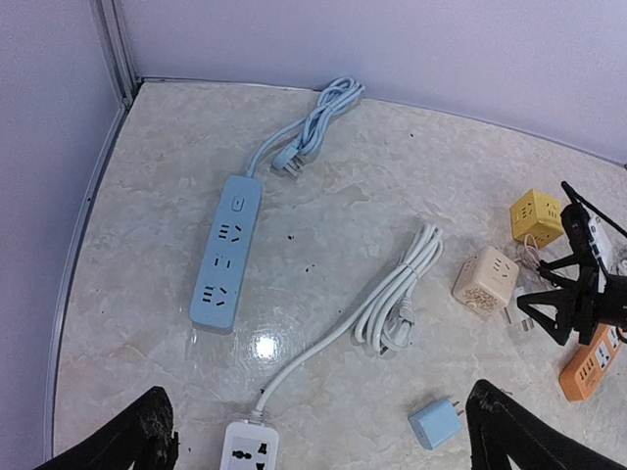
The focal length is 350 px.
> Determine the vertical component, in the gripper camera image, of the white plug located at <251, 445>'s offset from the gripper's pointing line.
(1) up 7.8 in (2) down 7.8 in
2
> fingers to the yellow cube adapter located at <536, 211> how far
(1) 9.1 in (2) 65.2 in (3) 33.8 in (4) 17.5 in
4
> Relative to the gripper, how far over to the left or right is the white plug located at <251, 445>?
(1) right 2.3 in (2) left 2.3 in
2
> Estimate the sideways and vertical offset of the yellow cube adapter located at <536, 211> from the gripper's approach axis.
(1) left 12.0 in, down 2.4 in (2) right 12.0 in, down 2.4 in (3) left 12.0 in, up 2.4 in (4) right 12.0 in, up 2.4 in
2
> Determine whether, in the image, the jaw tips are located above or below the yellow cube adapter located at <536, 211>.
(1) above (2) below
2
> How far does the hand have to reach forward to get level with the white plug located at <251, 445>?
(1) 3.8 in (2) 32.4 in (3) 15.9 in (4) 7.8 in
1
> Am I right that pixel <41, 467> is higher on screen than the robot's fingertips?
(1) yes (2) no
2
